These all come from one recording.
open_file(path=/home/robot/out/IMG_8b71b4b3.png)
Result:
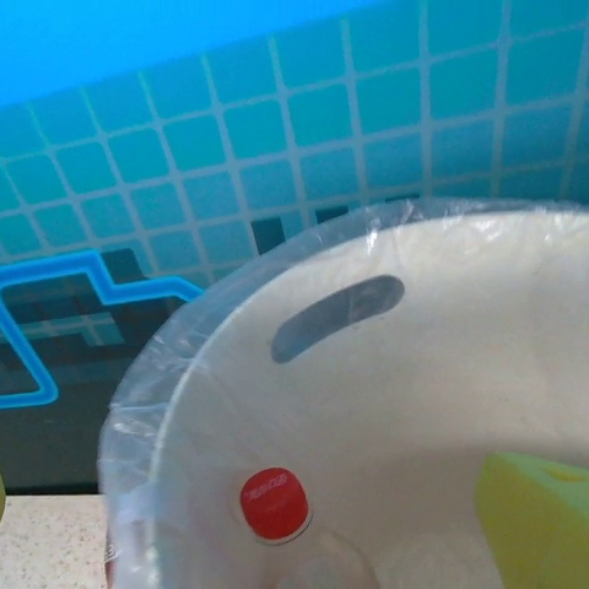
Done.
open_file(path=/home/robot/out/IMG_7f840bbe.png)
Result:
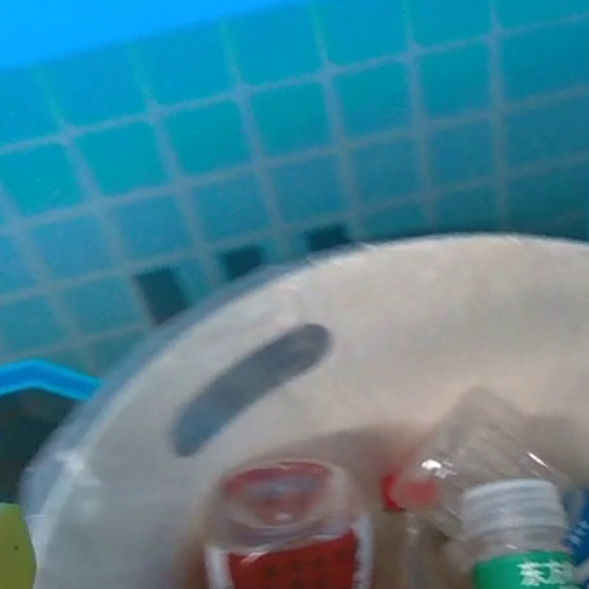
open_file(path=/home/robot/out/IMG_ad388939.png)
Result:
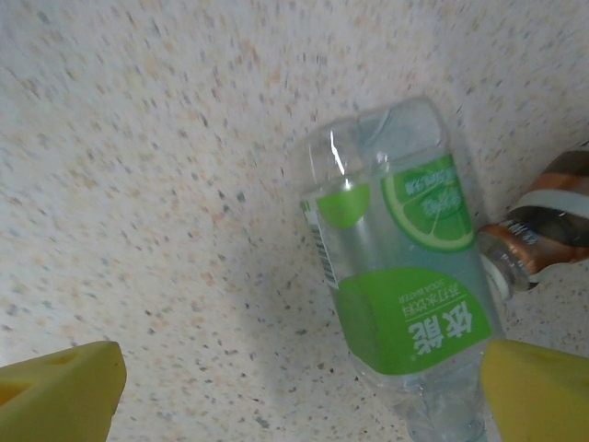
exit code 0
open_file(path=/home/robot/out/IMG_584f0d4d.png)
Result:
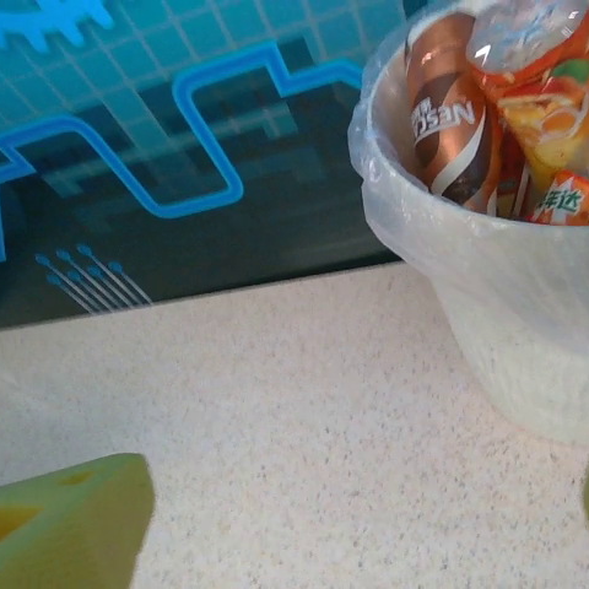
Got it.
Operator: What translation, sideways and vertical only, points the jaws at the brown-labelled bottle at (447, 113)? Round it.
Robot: right 5 cm, up 5 cm
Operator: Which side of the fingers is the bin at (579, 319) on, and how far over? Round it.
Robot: right 10 cm
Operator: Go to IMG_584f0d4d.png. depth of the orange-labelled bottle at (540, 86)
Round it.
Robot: roughly 24 cm
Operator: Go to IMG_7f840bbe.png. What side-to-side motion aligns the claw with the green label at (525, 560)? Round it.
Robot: right 6 cm
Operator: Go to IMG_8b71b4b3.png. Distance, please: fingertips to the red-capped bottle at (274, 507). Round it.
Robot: roughly 13 cm
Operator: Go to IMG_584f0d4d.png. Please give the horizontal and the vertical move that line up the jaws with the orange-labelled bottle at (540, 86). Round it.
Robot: right 9 cm, up 6 cm
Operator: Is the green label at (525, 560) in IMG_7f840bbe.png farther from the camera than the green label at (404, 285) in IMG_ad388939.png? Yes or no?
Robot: yes
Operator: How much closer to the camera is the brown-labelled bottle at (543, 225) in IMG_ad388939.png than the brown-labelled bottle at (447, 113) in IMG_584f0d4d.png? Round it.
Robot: 12 cm
